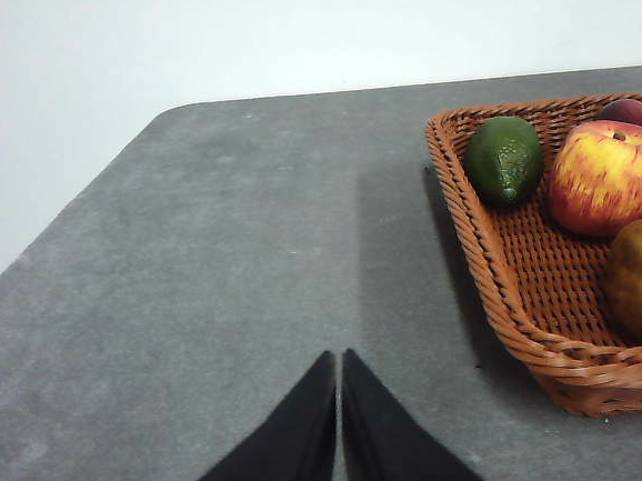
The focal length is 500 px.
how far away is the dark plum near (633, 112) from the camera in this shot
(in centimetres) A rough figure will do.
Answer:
That's 35 centimetres.
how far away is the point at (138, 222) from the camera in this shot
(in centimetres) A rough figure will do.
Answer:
That's 44 centimetres.
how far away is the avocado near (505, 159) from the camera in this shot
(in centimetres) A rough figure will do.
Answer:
That's 35 centimetres.
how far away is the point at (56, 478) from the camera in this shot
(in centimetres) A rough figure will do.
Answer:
That's 24 centimetres.
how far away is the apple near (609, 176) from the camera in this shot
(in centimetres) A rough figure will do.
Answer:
That's 29 centimetres.
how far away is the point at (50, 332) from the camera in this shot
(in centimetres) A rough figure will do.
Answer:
That's 33 centimetres.
